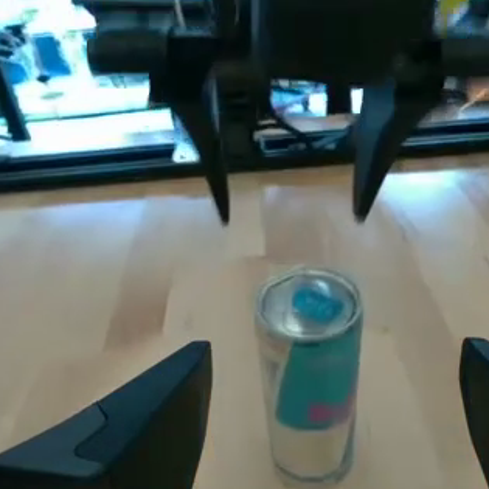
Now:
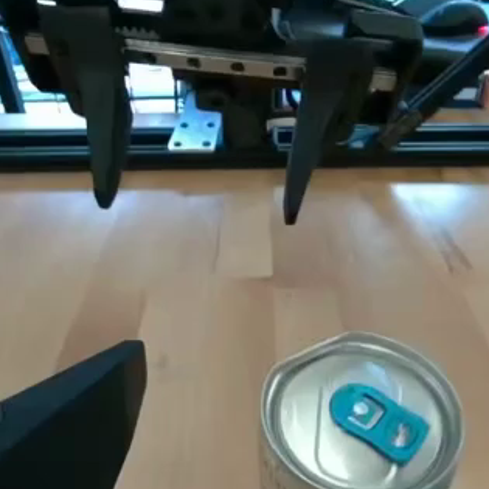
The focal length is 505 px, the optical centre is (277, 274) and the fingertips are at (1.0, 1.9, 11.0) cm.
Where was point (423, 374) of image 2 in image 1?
[343, 283]
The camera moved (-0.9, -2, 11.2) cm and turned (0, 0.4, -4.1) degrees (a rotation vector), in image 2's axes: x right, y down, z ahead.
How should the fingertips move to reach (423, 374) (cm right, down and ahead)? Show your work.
Same point in image 1: (343, 283)
Lens distortion: small
With the camera's turn undone = (343, 283) rotated by (0, -0.4, 4.1) degrees = (339, 288)
Disparity in y = 288 − 374 = -86 px
Pixels from centre = 288 − 274 = 14 px
Depth = (focal length × move down − pixels from centre × move ahead) / disparity = (505 × (-2) − 14 × 11.2) / (-86) = (-1010 − 156.8) / (-86) = -1166.8 / (-86) = 13.6 cm
Right of the camera = (x − centre x) × depth / focal length = (423 − 277) × 13.6 / 505 = 3.9 cm
Down from the camera = (y − centre y) × depth / focal length = (374 − 274) × 13.6 / 505 = 2.7 cm
Offset = (right, down, depth) − fingertips = (3.9, 2.7, 13.6) − (1.0, 1.9, 11.0) = (2.9, 0.8, 2.6) cm
Would the fingertips close on that exact spot? no
